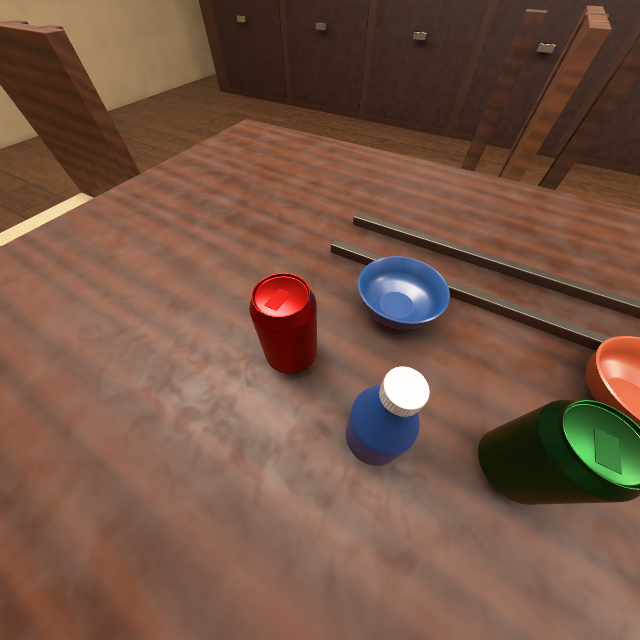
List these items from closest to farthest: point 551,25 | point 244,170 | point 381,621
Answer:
point 381,621 → point 244,170 → point 551,25

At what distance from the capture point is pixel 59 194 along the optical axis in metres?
1.945

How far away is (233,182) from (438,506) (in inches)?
26.46

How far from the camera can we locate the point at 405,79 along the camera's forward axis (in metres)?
2.364

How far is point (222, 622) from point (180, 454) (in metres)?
0.138

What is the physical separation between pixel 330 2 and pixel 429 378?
3.357 m

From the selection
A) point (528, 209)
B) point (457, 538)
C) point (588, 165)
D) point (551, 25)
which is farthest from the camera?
point (588, 165)

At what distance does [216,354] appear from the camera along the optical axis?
0.347 meters

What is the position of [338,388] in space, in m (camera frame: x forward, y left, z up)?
(0.320, -0.022, -0.082)

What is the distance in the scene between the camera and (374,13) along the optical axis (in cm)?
217.7

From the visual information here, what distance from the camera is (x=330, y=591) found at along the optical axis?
0.219 meters

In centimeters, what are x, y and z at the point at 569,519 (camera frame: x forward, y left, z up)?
(24.7, -23.1, -18.5)

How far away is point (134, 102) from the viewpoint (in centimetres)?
309.4

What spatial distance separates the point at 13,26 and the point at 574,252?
1.308 m

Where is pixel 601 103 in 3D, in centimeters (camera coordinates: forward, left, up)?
(82.2, -86.8, 66.8)

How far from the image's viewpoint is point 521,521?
246 millimetres

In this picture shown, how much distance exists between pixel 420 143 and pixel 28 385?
9.831ft

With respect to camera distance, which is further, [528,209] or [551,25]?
[551,25]

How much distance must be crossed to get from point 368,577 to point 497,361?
0.274 metres

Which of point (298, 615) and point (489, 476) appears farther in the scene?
point (489, 476)

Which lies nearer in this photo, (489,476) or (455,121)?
(489,476)

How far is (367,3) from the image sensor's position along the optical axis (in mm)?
2146

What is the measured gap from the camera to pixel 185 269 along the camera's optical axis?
17.26 inches
